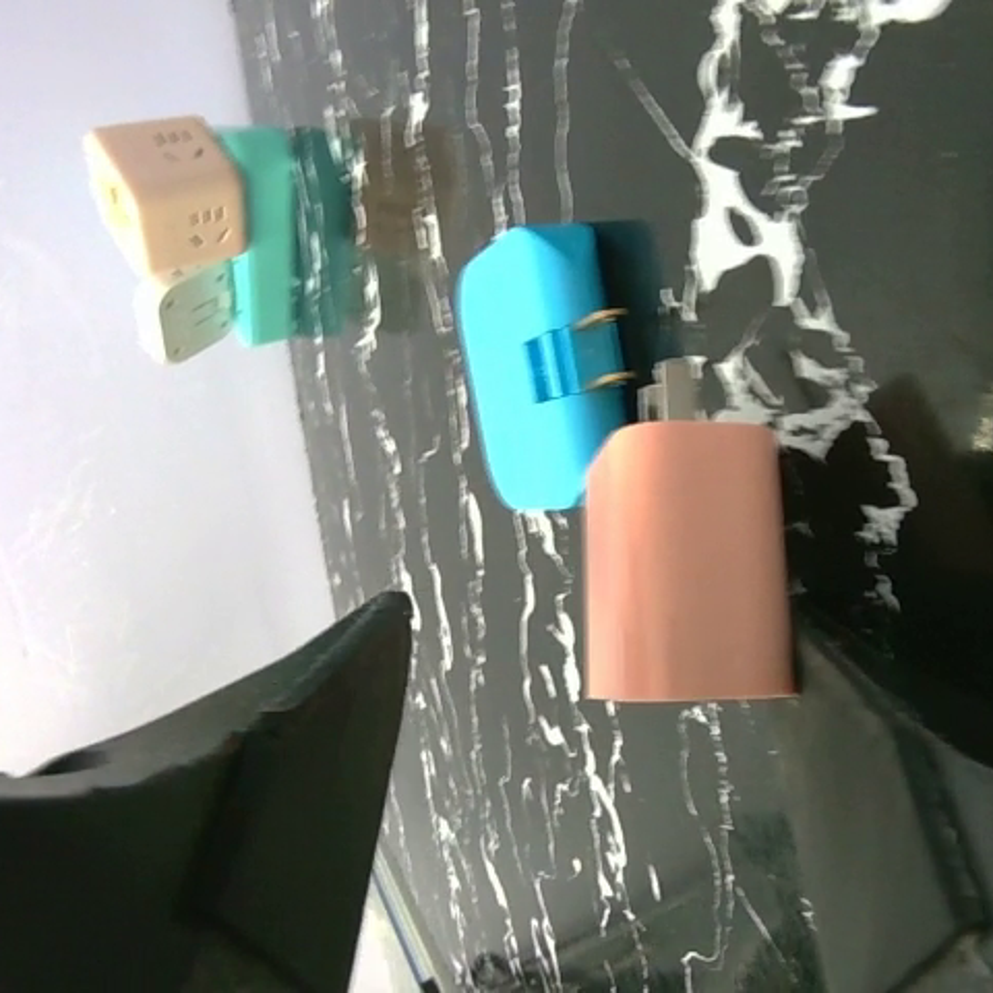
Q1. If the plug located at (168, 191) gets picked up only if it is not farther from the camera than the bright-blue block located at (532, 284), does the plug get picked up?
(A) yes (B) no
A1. B

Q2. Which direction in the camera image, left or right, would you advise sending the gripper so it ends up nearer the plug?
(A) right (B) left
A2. B

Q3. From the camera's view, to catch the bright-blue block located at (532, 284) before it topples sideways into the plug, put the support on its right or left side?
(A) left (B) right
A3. A

